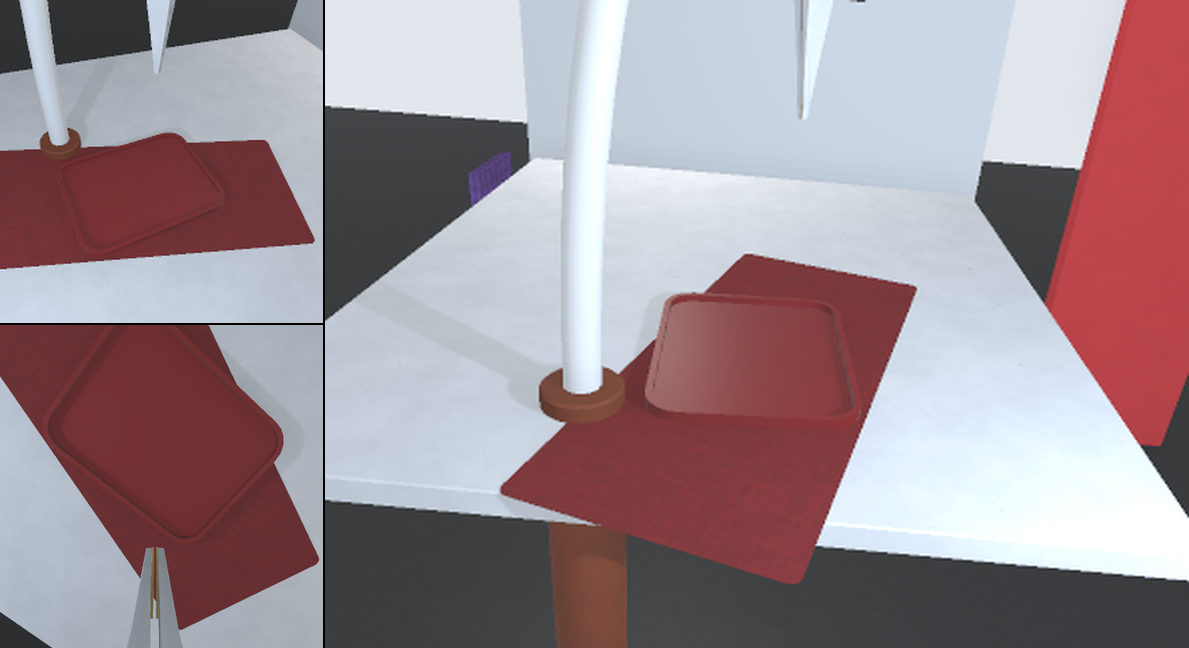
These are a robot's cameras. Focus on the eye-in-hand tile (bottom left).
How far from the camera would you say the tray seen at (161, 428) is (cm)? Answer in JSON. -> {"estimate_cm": 40.5}
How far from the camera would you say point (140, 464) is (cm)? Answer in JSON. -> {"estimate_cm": 41.9}
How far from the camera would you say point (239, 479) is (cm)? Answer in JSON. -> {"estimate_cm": 42.9}
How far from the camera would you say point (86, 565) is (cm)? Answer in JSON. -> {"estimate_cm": 46.8}
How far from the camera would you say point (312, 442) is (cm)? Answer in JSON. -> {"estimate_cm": 41.9}
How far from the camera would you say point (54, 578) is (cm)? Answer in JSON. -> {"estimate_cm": 47.3}
